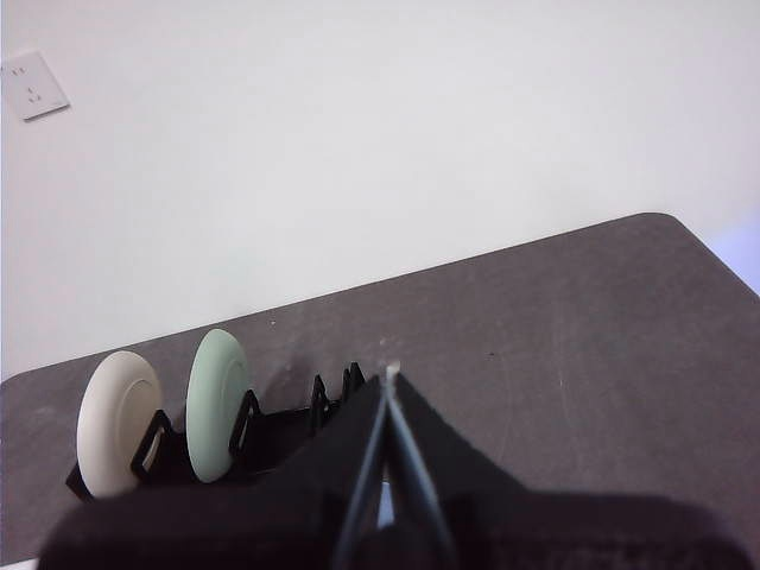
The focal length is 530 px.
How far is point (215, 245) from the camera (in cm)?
98.1
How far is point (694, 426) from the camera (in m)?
0.603
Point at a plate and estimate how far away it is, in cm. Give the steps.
Position in the image: (217, 386)
Endpoints: (200, 479), (229, 334)
Size in the image = √((229 − 200)² + (479 − 334)²) = 148 px
Actual size ≈ 17.8 cm
Depth = focal length × actual size / size in the image = 530 × 17.8 / 148 = 63.7 cm
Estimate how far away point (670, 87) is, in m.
0.839
